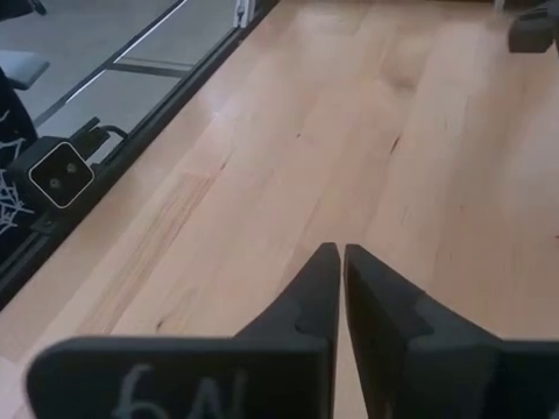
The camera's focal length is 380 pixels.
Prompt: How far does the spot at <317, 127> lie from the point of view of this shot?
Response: ~35.9 cm

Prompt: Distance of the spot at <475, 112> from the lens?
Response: ~33.6 cm

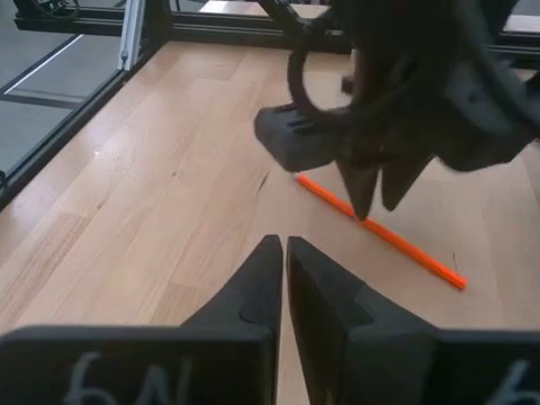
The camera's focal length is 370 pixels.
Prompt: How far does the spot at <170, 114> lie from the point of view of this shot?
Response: ~43.8 cm

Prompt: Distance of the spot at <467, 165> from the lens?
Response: ~20.1 cm

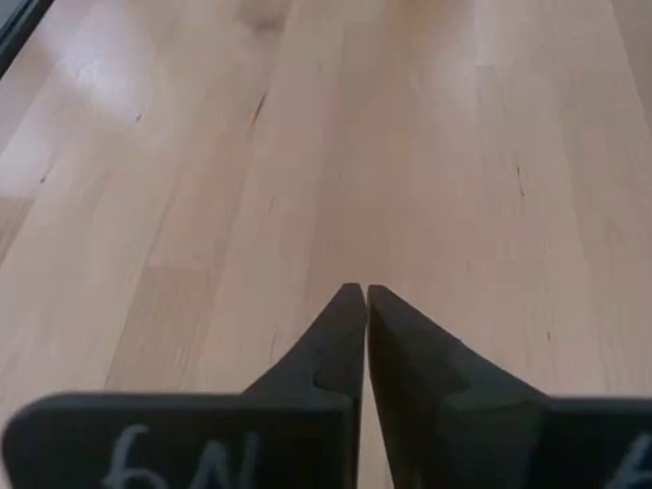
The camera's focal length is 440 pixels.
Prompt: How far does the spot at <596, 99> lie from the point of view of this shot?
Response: ~27.0 cm

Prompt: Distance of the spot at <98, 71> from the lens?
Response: ~34.8 cm

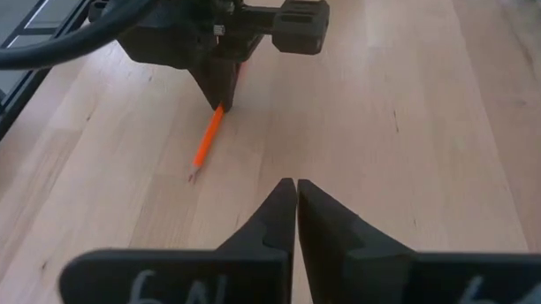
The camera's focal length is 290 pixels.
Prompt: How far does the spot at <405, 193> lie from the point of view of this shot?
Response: ~21.6 cm

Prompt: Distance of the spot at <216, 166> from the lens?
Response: ~24.9 cm

